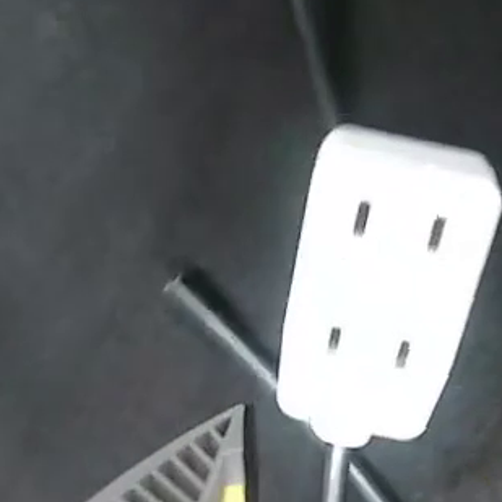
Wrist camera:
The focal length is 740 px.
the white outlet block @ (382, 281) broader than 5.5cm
no
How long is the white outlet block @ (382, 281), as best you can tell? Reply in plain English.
Around 5.6cm long.
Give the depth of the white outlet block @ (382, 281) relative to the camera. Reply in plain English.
The depth is 12.0cm.
